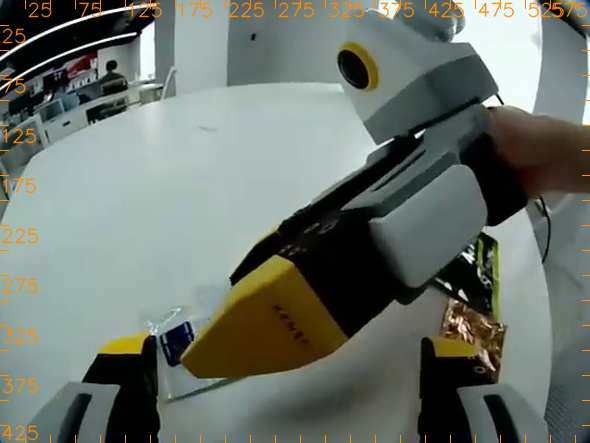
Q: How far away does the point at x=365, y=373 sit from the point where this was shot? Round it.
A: 0.10 m
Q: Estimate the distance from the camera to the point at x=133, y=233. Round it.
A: 0.17 m
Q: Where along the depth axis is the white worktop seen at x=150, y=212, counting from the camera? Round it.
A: 0.19 m
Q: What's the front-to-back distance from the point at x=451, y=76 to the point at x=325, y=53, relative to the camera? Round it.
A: 2.17 m
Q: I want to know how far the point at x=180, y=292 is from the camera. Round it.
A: 0.13 m
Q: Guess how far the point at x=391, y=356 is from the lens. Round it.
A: 0.11 m
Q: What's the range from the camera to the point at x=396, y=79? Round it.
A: 0.08 m
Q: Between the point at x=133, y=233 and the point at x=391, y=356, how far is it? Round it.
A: 0.22 m
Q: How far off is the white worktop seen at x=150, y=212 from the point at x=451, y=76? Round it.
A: 0.24 m
